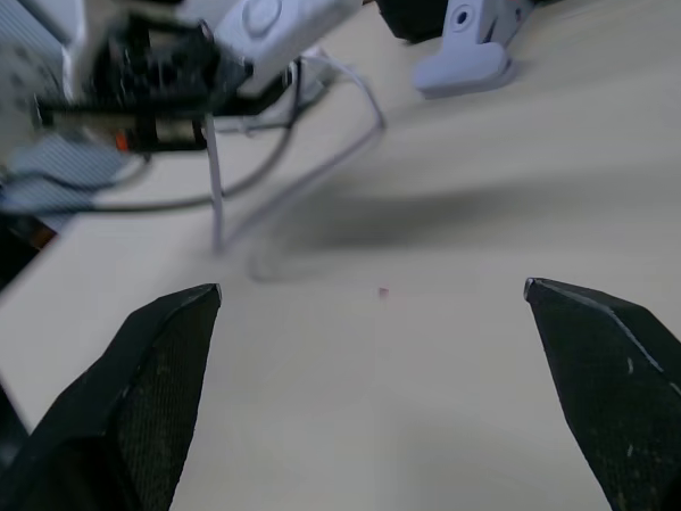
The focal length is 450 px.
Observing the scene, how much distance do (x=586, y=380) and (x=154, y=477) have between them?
0.241ft

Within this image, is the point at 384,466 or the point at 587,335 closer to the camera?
the point at 587,335

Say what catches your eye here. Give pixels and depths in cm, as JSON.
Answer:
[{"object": "switch", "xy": [284, 11], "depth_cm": 17.8}]

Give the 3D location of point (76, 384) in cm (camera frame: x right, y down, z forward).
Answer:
(-3.7, 1.8, 6.1)

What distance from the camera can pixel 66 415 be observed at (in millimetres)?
56

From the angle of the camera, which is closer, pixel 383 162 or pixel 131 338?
pixel 131 338

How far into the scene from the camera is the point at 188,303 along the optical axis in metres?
0.082

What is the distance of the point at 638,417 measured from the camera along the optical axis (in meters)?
0.066

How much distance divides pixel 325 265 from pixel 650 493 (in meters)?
0.211

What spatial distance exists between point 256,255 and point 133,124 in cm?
13.3

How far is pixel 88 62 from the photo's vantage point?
197 mm

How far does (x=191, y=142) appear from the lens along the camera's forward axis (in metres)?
0.216

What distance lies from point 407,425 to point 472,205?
0.393 feet

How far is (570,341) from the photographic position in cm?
8.6

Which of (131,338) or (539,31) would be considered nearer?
(131,338)

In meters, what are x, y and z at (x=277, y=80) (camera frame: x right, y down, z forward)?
(-0.028, -0.079, 0.201)

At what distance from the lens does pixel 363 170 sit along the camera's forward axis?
1.031 ft

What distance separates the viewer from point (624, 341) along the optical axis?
0.229ft
